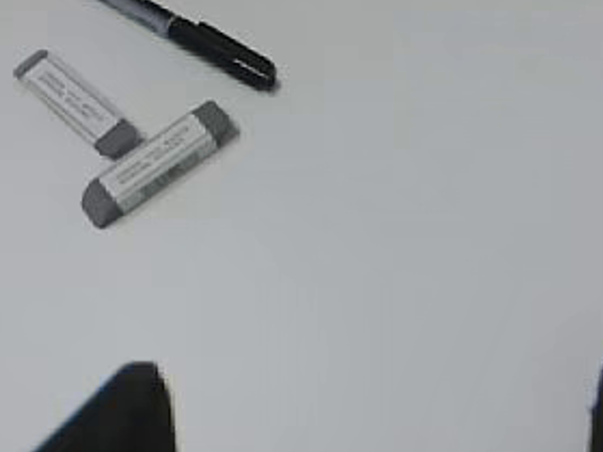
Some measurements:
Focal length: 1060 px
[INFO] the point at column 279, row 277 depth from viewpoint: 39.6 centimetres
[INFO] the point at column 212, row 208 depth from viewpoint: 41.1 centimetres
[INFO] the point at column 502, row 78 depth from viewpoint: 41.6 centimetres
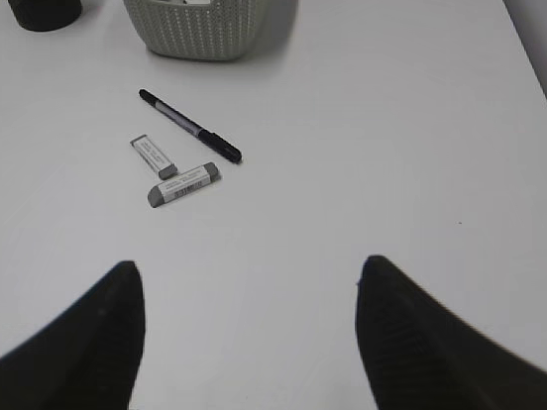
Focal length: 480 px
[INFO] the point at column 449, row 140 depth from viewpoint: 46.0 centimetres
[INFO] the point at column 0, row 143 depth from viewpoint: 45.6 centimetres
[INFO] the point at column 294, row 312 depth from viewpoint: 35.9 centimetres
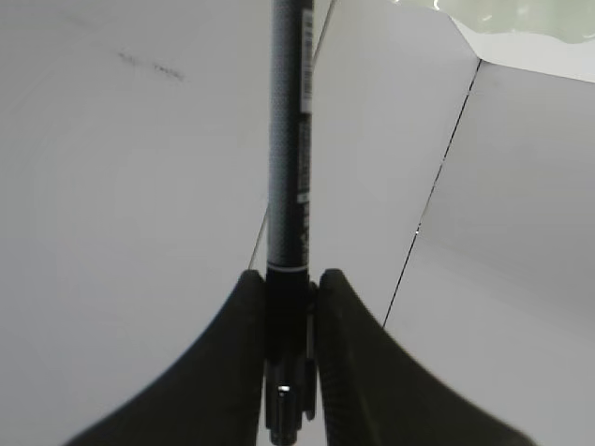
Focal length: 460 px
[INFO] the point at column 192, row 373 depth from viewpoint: 7.5 centimetres
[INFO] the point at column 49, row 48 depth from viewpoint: 20.1 centimetres
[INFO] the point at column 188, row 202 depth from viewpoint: 29.9 centimetres
